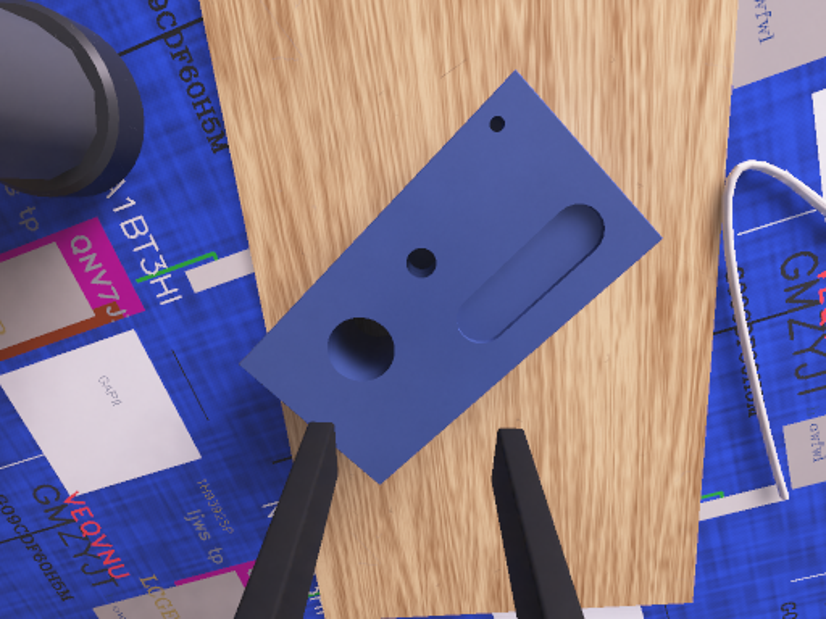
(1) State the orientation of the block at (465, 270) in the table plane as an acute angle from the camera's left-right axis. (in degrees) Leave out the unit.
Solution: 45
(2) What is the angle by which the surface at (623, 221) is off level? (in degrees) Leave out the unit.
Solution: 0
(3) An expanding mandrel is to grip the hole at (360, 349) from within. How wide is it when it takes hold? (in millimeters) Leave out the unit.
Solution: 30
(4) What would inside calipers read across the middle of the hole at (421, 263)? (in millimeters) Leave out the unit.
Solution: 13
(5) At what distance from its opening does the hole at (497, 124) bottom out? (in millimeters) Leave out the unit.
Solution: 7
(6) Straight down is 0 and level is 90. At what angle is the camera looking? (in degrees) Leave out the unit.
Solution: 15
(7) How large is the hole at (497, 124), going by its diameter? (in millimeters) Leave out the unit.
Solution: 6
